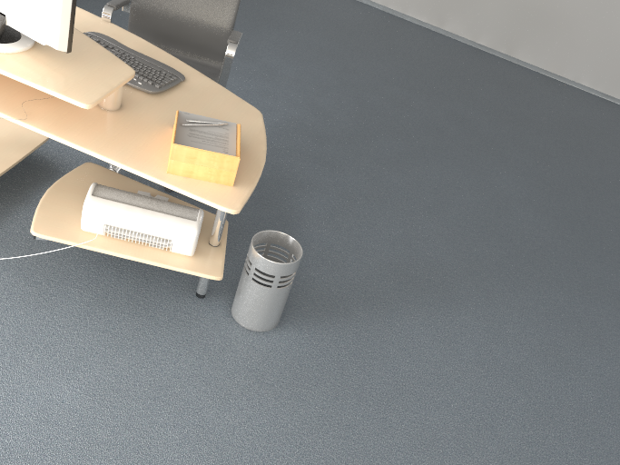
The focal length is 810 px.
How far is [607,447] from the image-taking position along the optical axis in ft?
10.9

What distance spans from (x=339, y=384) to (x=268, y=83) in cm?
252

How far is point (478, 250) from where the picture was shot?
4.25 meters

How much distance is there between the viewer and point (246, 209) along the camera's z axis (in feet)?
13.0

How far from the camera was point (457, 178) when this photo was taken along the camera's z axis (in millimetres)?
4824

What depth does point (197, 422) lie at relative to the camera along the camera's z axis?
2.82m

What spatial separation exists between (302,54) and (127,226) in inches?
116

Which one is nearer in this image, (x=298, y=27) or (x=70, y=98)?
(x=70, y=98)

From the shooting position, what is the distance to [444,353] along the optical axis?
3.50 m

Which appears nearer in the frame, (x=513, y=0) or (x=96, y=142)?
(x=96, y=142)

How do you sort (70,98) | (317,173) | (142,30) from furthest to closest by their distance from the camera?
(317,173) → (142,30) → (70,98)

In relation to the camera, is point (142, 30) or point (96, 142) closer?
point (96, 142)

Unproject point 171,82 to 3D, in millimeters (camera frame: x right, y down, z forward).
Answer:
(-539, -581, 3156)

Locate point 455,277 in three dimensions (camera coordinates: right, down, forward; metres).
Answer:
(0.72, 0.22, 3.99)

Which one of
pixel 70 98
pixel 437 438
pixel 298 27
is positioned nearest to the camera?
pixel 70 98

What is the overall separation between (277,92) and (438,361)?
2281mm

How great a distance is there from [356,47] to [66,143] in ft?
12.0

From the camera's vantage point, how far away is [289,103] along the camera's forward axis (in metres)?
4.99

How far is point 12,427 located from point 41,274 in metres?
0.77

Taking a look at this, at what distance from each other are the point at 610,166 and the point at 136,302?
3709mm

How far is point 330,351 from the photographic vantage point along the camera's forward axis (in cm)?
331

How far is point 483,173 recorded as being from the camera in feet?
16.3

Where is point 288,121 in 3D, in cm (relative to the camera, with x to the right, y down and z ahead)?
(-13, -65, 480)
